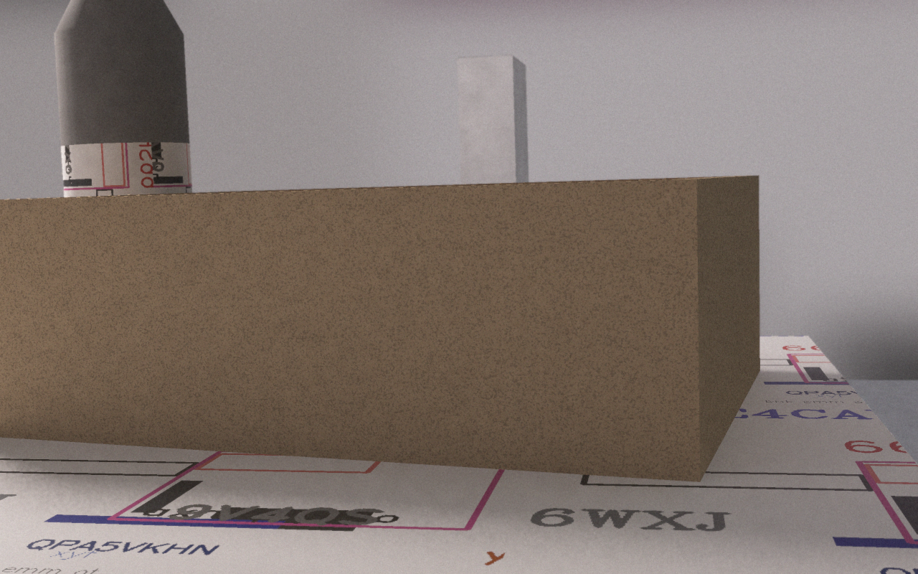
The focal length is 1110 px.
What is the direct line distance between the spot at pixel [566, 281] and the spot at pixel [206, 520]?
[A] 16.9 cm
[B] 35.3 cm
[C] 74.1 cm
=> A
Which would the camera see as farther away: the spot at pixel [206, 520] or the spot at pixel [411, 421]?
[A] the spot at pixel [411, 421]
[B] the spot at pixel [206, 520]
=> A
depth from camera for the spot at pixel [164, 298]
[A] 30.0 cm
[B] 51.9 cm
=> B
